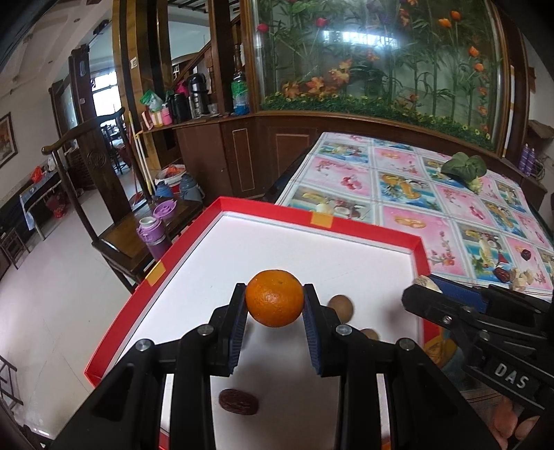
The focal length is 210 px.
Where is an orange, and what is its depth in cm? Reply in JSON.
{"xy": [274, 296], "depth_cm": 9.9}
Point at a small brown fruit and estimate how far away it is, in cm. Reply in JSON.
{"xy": [341, 303], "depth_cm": 15.5}
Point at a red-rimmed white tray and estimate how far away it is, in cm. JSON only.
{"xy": [239, 238], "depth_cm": 25.0}
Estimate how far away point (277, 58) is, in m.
1.042
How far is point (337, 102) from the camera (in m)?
1.117
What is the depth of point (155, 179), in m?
1.598
